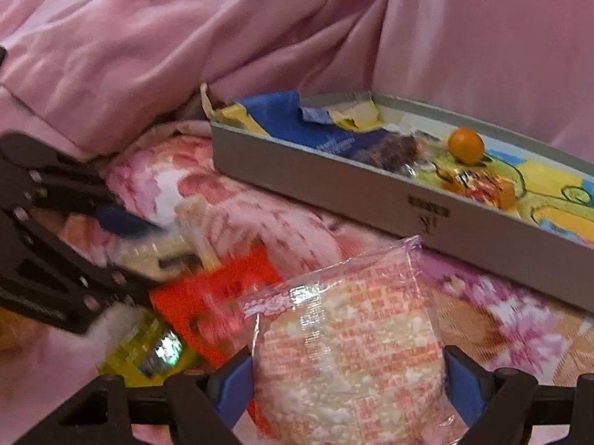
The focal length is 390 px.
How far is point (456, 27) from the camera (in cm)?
34.0
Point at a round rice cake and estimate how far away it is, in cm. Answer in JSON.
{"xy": [351, 371], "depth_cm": 12.1}
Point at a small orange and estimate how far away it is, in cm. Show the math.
Position in the image: (465, 143)
Edge pixels: (452, 133), (482, 159)
Size in pixels = √((482 - 452)² + (159 - 133)²) = 40 px
True size ≈ 3.6 cm
Distance = focal length · true size / size in pixels = 390 · 3.6 / 40 = 35.1 cm
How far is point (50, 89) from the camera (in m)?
0.22
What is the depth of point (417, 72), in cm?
38.9
